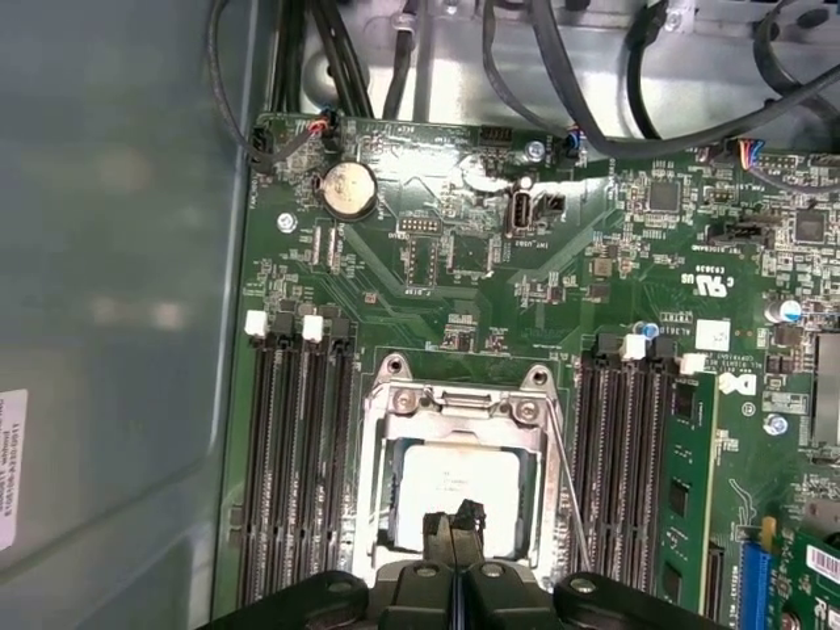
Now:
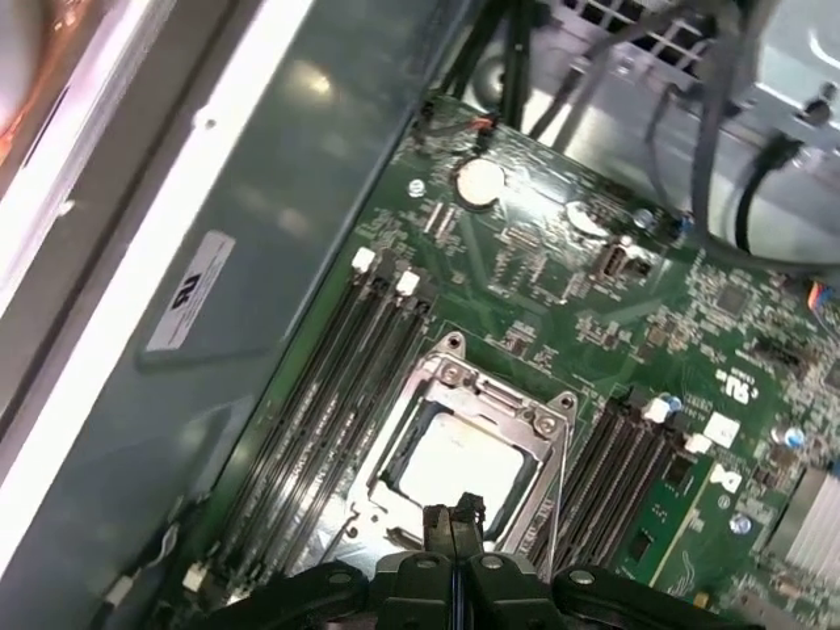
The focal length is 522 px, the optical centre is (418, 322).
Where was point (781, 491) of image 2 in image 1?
[803, 371]
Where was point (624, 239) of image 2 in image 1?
[523, 182]
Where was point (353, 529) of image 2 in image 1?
hidden
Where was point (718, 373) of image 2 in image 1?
[684, 277]
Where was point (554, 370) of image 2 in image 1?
[512, 350]
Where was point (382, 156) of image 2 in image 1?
[235, 206]
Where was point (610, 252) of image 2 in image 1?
[514, 201]
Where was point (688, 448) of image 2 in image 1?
[684, 372]
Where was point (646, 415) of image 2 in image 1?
[625, 356]
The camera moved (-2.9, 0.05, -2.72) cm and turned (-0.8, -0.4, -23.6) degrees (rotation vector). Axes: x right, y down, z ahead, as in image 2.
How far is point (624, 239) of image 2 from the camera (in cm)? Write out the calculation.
In image 1: (523, 182)
Lens distortion: small
Corrected for the turn = (523, 182) rotated by (0.8, 0.4, 23.6) degrees = (576, 229)
Shift in x = 576 - 624 = -48 px
Pixels from centre = 576 - 418 = 158 px
Depth = (focal length · move right - pixels from centre · move ahead) / shift = (522 · (-2.9) - 158 · (-2.72)) / (-48) = (-1513.8 - (-429.76)) / (-48) = -1084.04 / (-48) = 22.6 cm
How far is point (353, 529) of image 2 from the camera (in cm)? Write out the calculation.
In image 1: hidden, so can't triangulate
Estimated depth ≈ 22.8 cm
